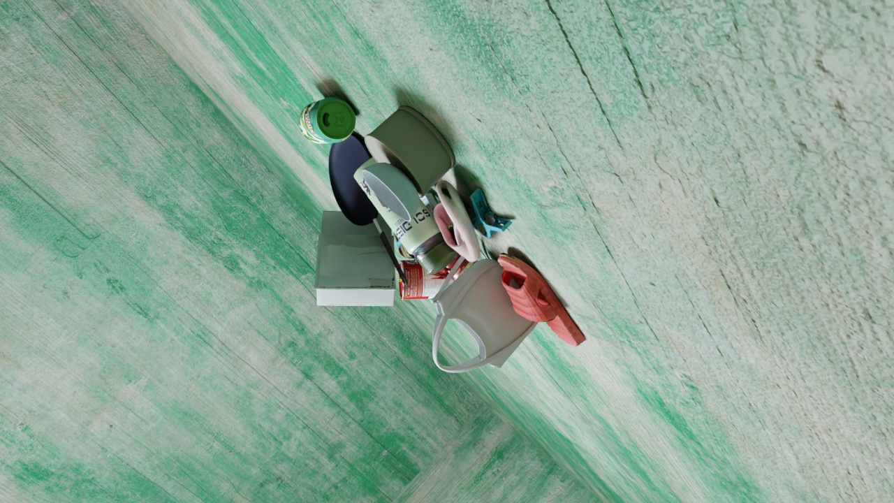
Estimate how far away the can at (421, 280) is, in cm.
137.5
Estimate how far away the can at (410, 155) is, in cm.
99.3
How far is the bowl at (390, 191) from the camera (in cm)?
97.6
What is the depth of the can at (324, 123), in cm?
123.1
